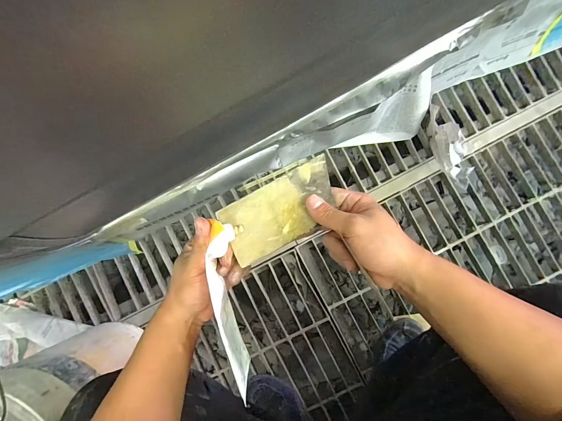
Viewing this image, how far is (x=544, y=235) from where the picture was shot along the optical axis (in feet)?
2.38

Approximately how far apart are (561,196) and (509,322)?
0.67 metres

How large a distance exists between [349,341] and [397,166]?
1.507ft

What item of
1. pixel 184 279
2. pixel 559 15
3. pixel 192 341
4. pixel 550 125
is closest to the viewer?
pixel 184 279

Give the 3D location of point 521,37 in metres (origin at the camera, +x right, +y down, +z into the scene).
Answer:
(0.524, -0.377, 0.623)

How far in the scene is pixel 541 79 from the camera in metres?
0.71

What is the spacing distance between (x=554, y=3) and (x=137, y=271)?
1.07m

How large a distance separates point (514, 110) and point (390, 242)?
69.8 cm

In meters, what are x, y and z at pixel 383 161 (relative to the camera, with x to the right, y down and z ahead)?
(0.264, -0.125, 0.738)

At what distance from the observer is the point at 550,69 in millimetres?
710

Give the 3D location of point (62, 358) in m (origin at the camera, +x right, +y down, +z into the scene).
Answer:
(-0.399, 0.271, 0.522)

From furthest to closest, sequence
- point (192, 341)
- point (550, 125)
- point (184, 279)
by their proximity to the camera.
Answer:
point (550, 125) → point (192, 341) → point (184, 279)

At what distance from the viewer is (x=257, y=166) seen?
508 mm

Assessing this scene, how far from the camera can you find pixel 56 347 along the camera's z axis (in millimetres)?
560

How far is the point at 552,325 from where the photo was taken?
0.25 metres

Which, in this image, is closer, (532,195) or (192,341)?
(192,341)

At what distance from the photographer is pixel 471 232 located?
2.383ft

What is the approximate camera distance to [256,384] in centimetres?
67.0

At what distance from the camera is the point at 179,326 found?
0.33 m

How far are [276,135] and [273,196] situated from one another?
6.74 inches

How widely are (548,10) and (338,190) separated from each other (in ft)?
2.08

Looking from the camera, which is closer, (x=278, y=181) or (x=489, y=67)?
(x=278, y=181)

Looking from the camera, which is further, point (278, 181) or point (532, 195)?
point (532, 195)
